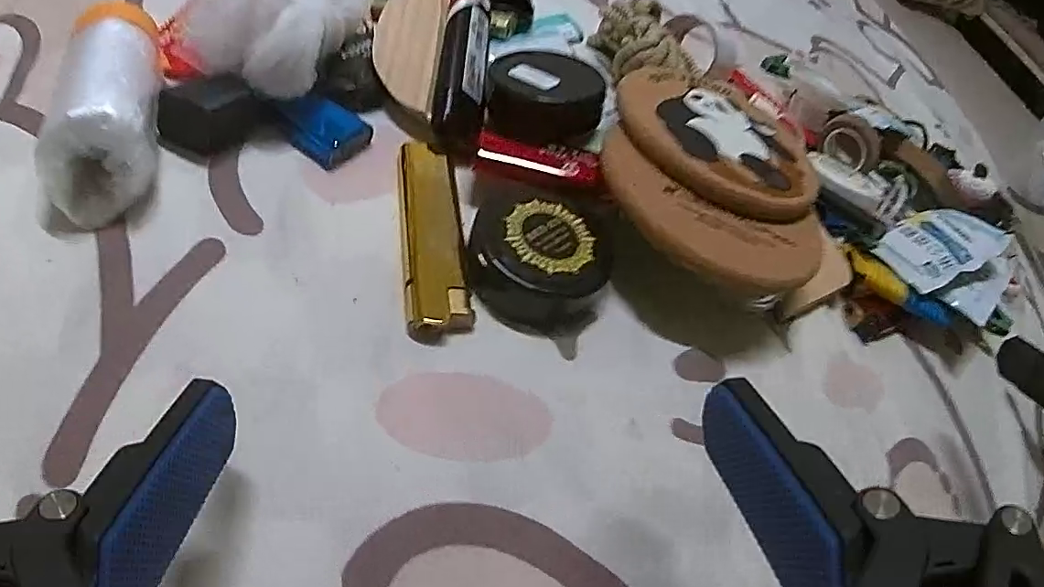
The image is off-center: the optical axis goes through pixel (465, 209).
Taking the camera as the origin, where is the gold emblem? Express it as x, y, z in cm along x right, y down, z forward.
[2.5, 0.9, 17.9]
How many cm is the gold bar from the camera along each axis? The axes are x right, y down, z forward; give signed x, y, z.
[-0.9, 0.4, 18.6]
